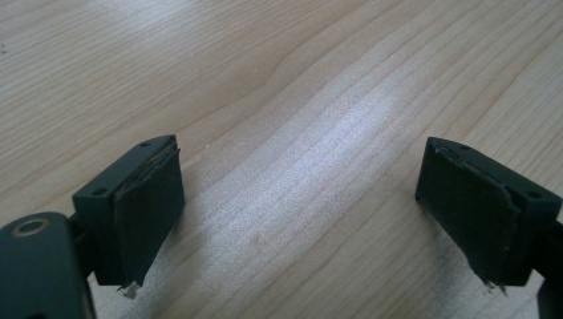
**How far does the camera sit from the point at (0, 142)? Report lengths in m. Just the number.**
0.108

**Depth estimate for the point at (15, 73), please. Report lengths in m. Just the number.**
0.121

**Please tell me the depth of the point at (71, 125) as seen from the camera. Report lengths in m. Just the number.**
0.112

**Looking at this photo, what's the depth of the point at (531, 45)? Report lengths in m. Just the number.**
0.135

